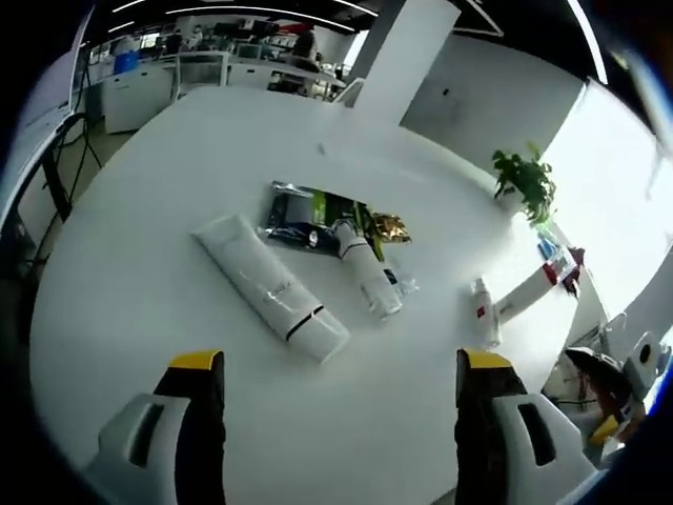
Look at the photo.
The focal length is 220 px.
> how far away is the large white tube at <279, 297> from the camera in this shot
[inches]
7.0 in
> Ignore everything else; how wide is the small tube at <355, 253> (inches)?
1.2 in
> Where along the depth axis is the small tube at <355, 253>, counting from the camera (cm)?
24.1 cm
